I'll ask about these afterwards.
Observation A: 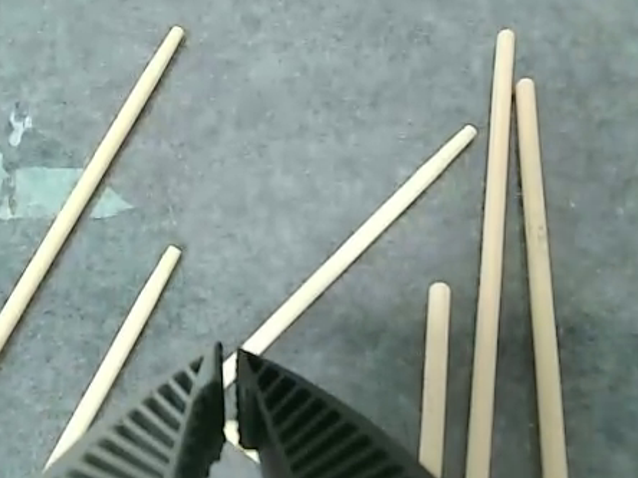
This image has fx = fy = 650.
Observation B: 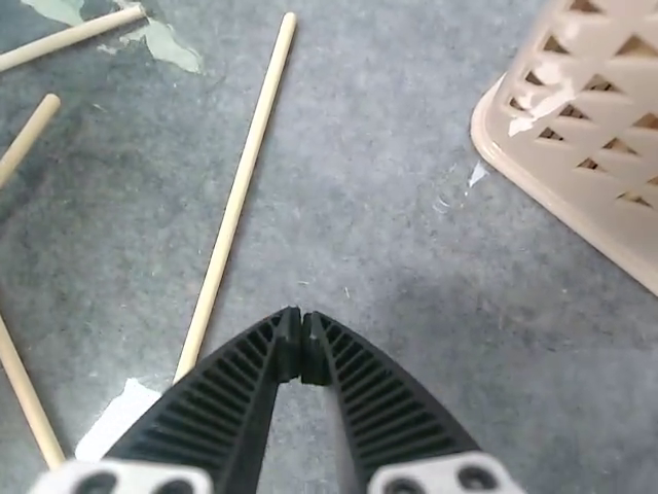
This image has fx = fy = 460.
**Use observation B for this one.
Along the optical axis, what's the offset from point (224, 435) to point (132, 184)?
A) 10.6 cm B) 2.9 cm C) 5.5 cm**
A

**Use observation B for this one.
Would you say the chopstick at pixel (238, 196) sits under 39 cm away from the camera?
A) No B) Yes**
B

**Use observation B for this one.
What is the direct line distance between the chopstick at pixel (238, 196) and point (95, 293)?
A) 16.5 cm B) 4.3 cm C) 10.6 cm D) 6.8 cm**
D

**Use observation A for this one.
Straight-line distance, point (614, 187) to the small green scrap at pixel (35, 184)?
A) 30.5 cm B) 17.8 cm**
B

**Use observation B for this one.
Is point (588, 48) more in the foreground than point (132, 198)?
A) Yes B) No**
A

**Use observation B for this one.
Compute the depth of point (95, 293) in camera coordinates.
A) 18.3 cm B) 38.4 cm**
A

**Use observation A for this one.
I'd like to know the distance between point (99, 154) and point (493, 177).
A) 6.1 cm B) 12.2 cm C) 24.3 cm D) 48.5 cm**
B

